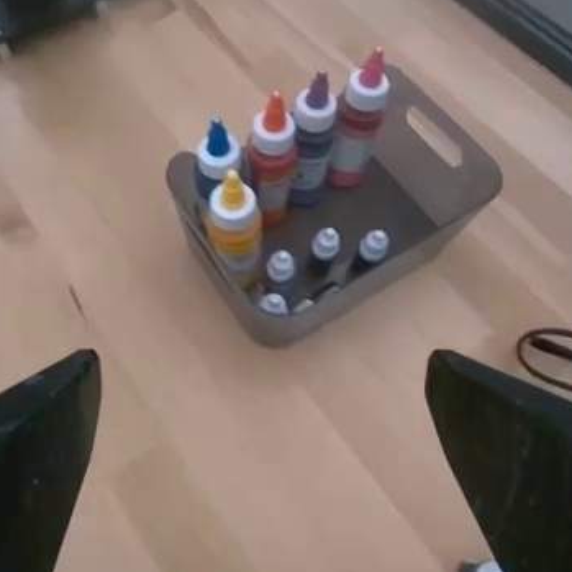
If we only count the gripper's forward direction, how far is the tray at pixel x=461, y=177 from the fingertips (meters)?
About 0.293 meters.

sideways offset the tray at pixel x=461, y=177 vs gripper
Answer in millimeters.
Right 159 millimeters.

